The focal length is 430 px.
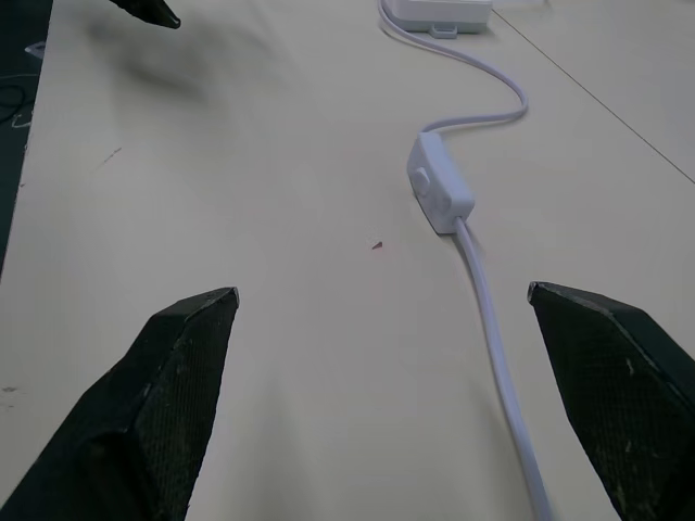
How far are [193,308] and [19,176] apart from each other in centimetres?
20.0

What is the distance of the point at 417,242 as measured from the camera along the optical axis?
21.5 centimetres

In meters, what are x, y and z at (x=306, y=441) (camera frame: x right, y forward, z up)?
(-0.012, 0.146, -0.062)

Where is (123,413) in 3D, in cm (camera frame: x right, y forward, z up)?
(-2.9, 5.7, -2.1)

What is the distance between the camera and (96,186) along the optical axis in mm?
213

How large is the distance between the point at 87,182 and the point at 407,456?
0.645 feet

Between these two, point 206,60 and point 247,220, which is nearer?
point 247,220

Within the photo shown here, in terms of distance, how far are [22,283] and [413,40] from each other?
0.330m

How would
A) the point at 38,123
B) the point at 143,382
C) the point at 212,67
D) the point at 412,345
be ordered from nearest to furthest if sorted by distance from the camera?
the point at 143,382 → the point at 412,345 → the point at 38,123 → the point at 212,67

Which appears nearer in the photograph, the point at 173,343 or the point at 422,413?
the point at 173,343

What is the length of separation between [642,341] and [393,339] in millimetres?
115

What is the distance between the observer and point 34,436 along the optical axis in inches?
5.45

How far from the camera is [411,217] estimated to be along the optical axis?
22.6cm

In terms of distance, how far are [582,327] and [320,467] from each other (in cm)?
9.8

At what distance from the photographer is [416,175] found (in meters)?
0.229

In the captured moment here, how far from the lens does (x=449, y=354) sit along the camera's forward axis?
0.578 ft

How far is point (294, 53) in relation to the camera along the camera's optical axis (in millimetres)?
326

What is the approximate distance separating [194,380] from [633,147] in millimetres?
340

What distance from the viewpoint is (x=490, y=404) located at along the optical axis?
16.4 cm

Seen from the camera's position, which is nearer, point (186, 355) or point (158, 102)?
point (186, 355)

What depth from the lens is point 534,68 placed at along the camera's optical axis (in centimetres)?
35.6

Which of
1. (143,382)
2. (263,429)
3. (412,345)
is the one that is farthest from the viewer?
(412,345)

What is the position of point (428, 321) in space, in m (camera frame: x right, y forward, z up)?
(0.037, 0.185, -0.027)
